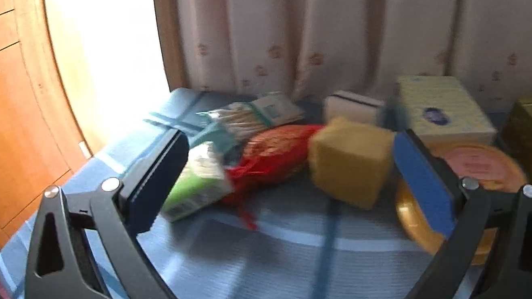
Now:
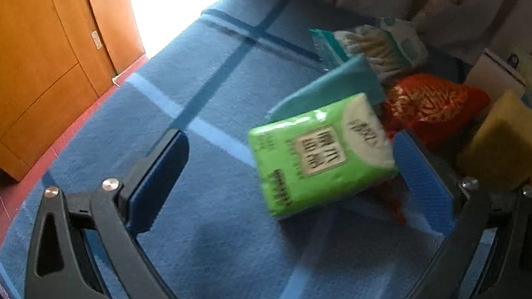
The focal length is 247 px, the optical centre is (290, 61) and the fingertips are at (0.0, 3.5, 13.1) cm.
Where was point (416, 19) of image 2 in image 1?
[297, 86]
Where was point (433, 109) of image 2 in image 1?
[275, 146]
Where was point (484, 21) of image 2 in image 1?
[355, 66]
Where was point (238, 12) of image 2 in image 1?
[165, 110]
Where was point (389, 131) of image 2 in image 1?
[238, 166]
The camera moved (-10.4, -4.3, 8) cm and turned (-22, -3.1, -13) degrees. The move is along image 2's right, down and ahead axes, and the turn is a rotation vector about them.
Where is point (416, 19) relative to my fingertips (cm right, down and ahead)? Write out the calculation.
Match in image 1: (297, 86)
Lens distortion: too large to triangulate
Depth ~ 24.1 cm
Right of the camera ~ 13.7 cm
Down from the camera ~ -4.5 cm
From the fingertips = (right, down, depth) - fingertips = (13.7, -4.5, 24.1) - (0.0, 3.5, 13.1) = (13.7, -8.0, 11.0) cm
Is that point where the fingertips would close? no
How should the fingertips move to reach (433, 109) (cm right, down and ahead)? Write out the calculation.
Match in image 1: (275, 146)
Lens distortion: too large to triangulate
Depth ~ 13.9 cm
Right of the camera ~ 9.3 cm
Down from the camera ~ 3.1 cm
From the fingertips = (right, down, depth) - fingertips = (9.3, 3.1, 13.9) - (0.0, 3.5, 13.1) = (9.3, -0.4, 0.8) cm
Is that point where the fingertips would close? no
